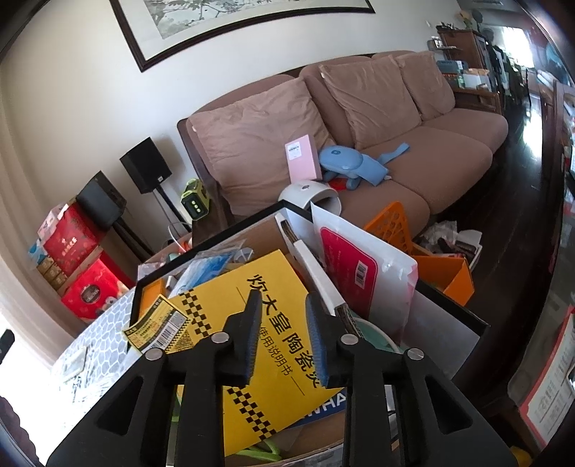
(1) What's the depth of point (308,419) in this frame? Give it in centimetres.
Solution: Around 11.8 cm.
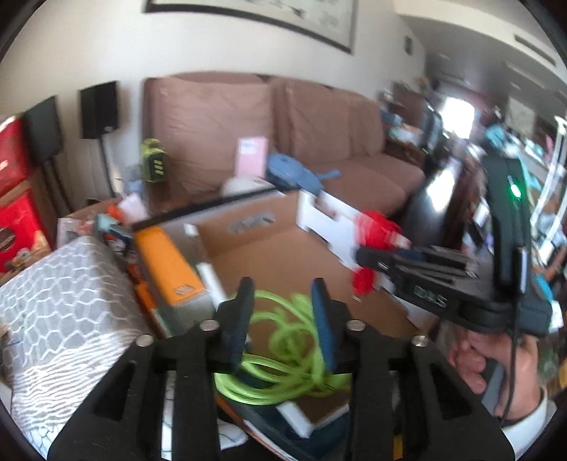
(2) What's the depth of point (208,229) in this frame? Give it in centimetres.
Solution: Around 27.3 cm.
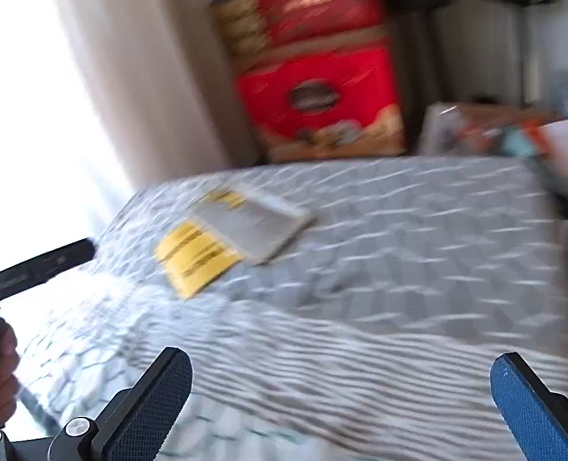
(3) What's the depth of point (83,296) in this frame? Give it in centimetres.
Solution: Around 42.4 cm.
